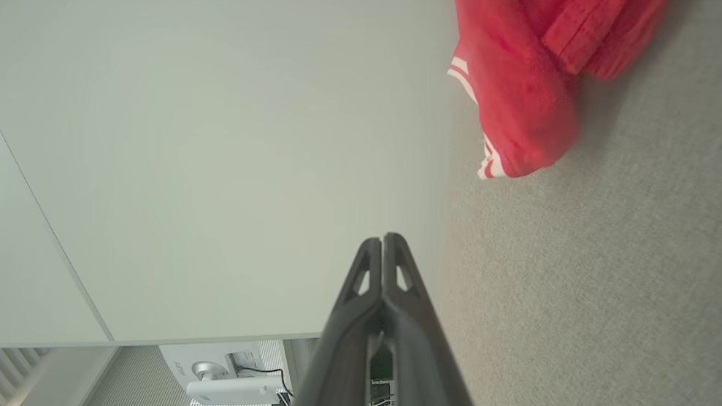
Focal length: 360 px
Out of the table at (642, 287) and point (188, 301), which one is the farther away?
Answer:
Point (188, 301)
